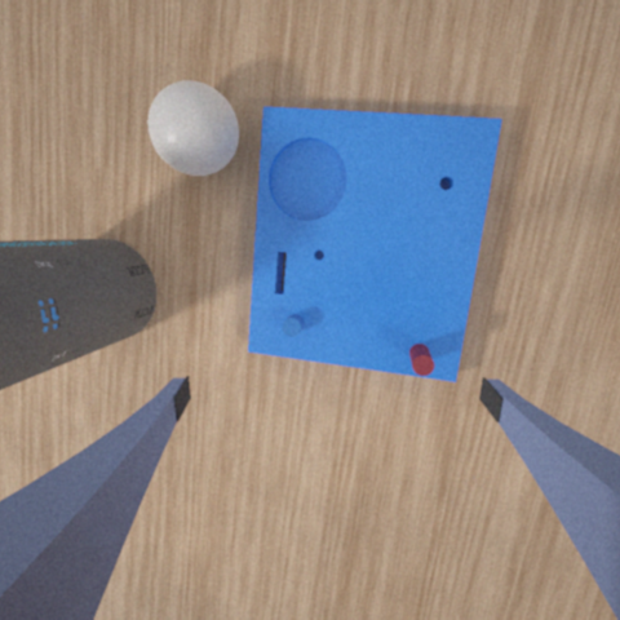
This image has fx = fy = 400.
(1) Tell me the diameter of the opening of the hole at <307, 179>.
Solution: 1.7 inches
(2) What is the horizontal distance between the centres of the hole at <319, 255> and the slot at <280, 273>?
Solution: 1.0 inches
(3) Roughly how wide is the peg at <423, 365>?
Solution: 0.4 inches
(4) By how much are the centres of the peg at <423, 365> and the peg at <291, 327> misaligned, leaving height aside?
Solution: 2.8 inches
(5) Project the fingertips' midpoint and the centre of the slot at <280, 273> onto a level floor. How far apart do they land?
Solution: 2.0 inches
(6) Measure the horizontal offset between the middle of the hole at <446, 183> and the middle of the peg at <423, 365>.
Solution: 3.6 inches
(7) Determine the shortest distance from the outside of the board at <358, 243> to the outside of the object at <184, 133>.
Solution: 0.5 inches
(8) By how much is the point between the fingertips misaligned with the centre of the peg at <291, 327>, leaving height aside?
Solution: 1.4 inches
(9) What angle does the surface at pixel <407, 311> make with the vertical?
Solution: 90°
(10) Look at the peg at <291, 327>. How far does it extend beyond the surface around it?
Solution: 0.4 inches
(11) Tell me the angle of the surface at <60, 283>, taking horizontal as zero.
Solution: 90°
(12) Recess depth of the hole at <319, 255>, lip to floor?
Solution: 0.3 inches
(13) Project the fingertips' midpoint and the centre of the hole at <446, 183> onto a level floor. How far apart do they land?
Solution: 3.5 inches
